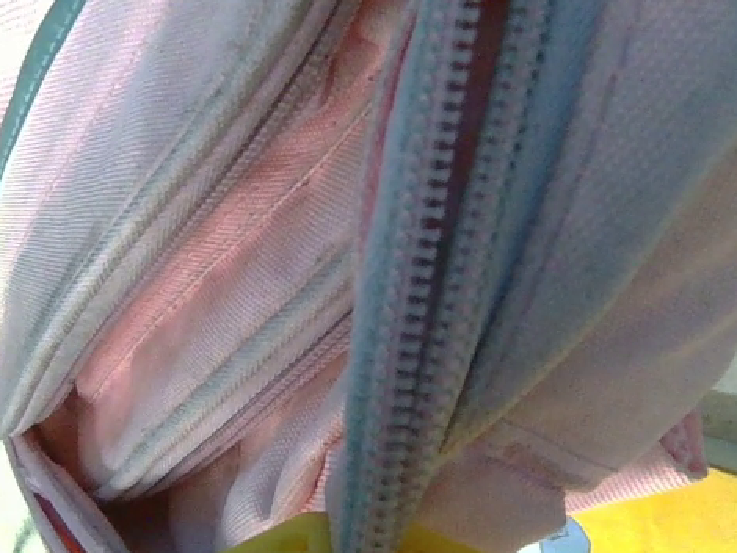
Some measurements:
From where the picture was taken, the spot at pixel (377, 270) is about 6 cm away.
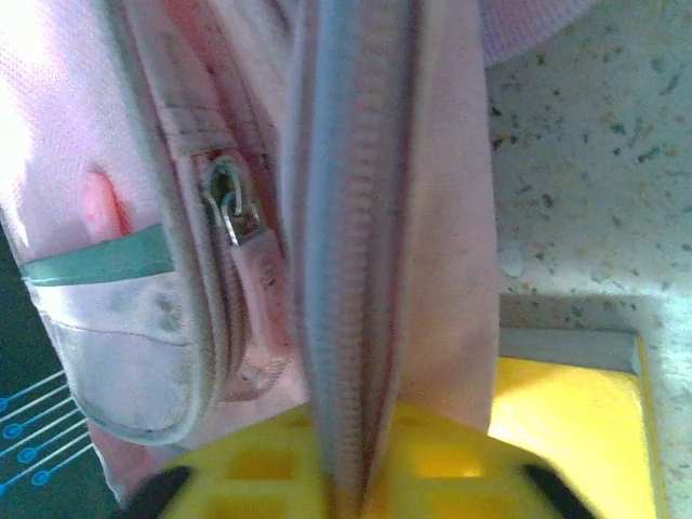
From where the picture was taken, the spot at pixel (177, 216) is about 10 cm away.
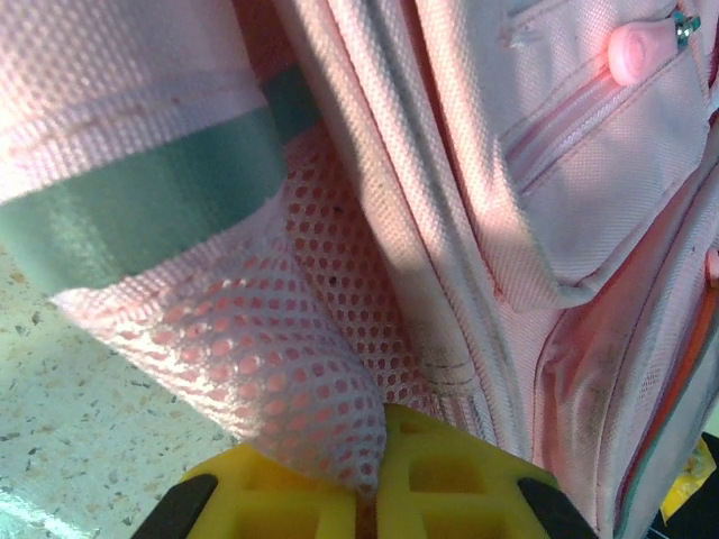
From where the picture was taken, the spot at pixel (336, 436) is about 6 cm away.
